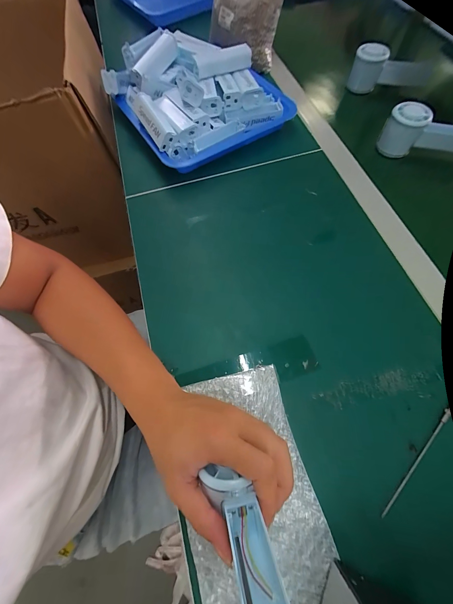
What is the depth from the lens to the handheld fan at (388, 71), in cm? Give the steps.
Edge pixels: (351, 68), (432, 68)
True span across the line of sight: about 17.3 cm
Span in the image = 432 - 351 = 81 px
Focal length: about 240 px
Distance = focal length * true span / span in the image = 240 * 17.3 / 81 = 51.3 cm
